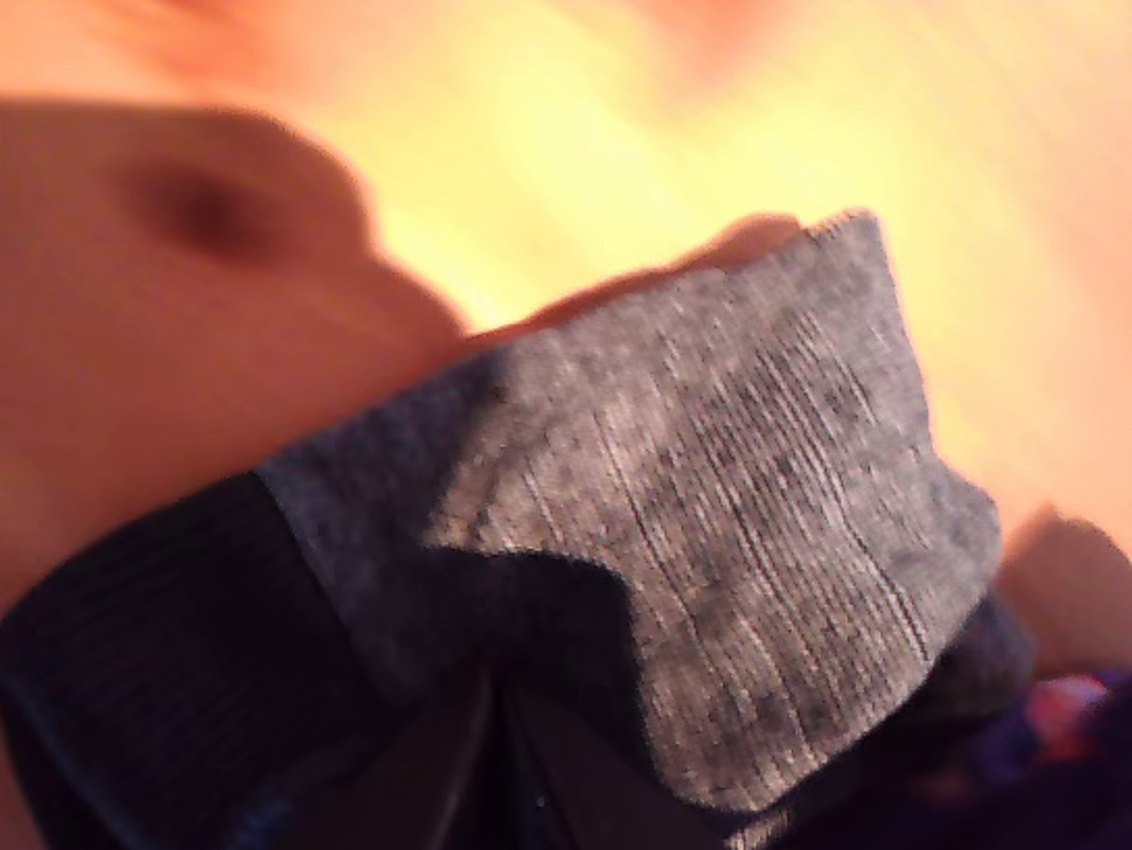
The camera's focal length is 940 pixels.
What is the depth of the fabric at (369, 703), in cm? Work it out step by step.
True size ≈ 12.4 cm
Endpoints: (47, 836), (945, 468)
Size in the image = √((945 - 47)² + (836 - 468)²) = 970 px
Depth = focal length × true size / size in the image = 940 × 12.4 / 970 = 12.0 cm
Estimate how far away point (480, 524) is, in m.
0.12
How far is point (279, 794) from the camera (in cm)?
11.5
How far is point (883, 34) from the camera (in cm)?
14.3
